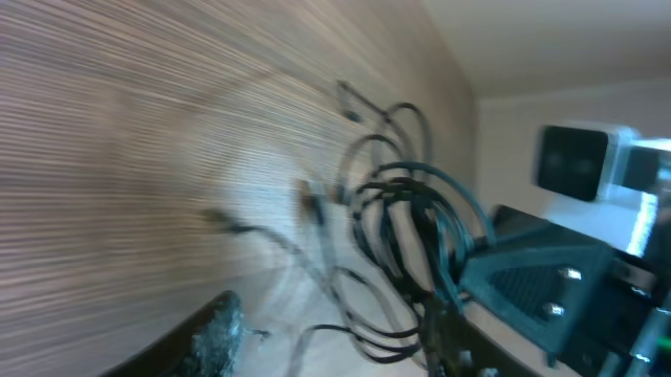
The spot at (82,333) sits 152 mm from the camera.
Of the spot at (35,73) and the spot at (620,94), the shallower in depth is the spot at (35,73).
The image puts the spot at (344,335) at a depth of 345 mm.
Seen from the camera, the spot at (50,158) lies at a depth of 143 mm.
